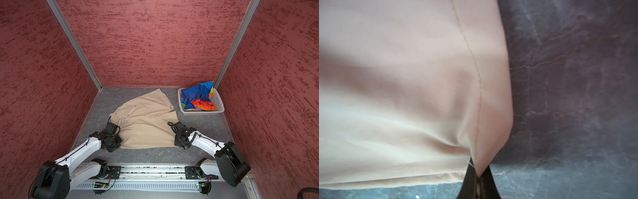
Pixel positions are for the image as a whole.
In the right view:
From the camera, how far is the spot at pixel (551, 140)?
0.085 metres
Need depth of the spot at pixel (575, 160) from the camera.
0.087 metres
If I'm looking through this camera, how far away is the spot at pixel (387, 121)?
0.084 metres
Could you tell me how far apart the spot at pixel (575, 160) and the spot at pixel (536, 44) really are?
0.089 metres
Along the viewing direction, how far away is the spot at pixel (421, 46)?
0.068 metres
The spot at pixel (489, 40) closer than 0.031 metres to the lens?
no
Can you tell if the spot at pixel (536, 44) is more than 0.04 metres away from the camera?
yes
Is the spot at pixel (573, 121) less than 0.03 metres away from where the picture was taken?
no
